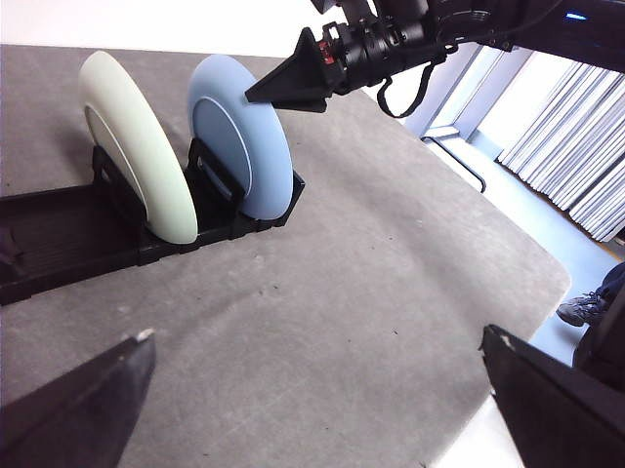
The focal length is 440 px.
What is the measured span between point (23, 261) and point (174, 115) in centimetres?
35.9

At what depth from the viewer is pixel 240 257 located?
1.796 ft

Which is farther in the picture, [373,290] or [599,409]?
[373,290]

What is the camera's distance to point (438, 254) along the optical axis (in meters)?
0.742

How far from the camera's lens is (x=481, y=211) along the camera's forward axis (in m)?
0.930

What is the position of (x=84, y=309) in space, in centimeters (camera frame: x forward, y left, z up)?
(41.7, 22.0, -7.0)

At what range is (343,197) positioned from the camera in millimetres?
743

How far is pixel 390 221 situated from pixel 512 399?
0.655 metres

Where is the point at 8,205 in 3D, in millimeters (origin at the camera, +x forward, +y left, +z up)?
(443, 310, 29)

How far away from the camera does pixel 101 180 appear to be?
0.493m

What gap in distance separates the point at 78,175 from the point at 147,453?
338 mm

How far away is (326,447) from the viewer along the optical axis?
41.8 cm

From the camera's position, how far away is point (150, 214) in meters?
0.418

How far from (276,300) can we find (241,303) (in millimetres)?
45

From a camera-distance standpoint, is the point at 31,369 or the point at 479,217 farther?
the point at 479,217

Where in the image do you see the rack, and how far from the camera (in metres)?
(59, 223), 0.464 metres

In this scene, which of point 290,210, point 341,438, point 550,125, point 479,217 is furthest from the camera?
point 550,125

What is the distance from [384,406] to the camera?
0.482m
